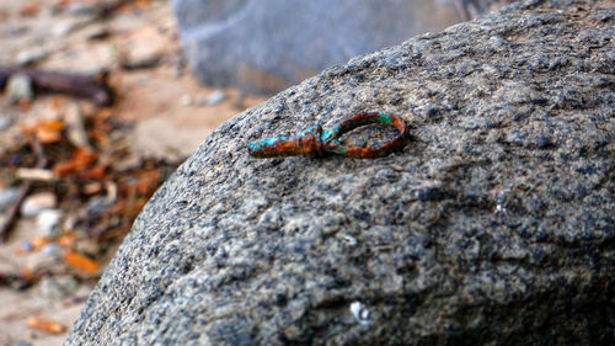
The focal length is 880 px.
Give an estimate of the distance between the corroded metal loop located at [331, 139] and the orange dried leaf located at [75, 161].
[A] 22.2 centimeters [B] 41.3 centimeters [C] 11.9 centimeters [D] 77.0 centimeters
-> B
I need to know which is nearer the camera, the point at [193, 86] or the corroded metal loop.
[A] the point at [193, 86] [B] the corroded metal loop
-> B
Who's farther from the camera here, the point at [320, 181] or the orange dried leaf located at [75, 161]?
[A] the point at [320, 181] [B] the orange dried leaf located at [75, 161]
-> B
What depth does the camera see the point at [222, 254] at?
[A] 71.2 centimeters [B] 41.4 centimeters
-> B
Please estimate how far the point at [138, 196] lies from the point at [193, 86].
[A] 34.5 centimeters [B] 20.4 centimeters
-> B
